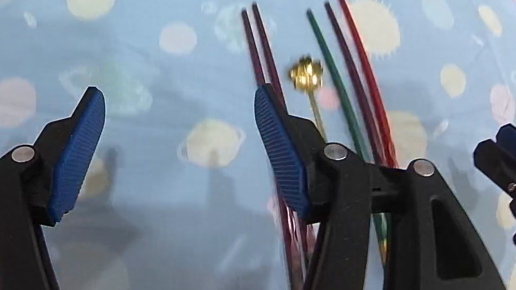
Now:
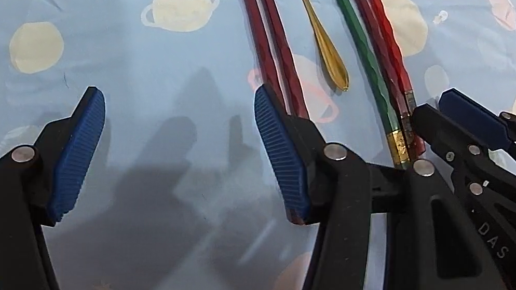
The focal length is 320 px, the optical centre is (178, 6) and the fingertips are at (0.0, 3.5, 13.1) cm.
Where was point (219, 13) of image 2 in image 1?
[245, 147]
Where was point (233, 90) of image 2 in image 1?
[251, 205]
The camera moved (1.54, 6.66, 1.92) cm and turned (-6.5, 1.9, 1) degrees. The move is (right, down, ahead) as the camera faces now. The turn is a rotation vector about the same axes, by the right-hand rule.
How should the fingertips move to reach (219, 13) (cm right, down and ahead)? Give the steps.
Same point in image 1: (245, 147)
Lens distortion: too large to triangulate
Depth by eye ≈ 18.6 cm
Right of the camera = (x - centre x) × depth / focal length = (219 - 178) × 18.6 / 320 = 2.4 cm
Down from the camera = (y - centre y) × depth / focal length = (13 - 6) × 18.6 / 320 = 0.4 cm
From the fingertips = (right, down, depth) - fingertips = (2.4, 0.4, 18.6) - (0.0, 3.5, 13.1) = (2.4, -3.1, 5.5) cm
Between the fingers? no
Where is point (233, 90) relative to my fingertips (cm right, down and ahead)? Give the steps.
Same point in image 1: (251, 205)
Lens distortion: too large to triangulate
Depth by eye ≈ 16.0 cm
Right of the camera ≈ 2.9 cm
Down from the camera ≈ 4.4 cm
From the fingertips = (right, down, depth) - fingertips = (2.9, 4.4, 16.0) - (0.0, 3.5, 13.1) = (2.9, 0.9, 2.9) cm
Between the fingers? no
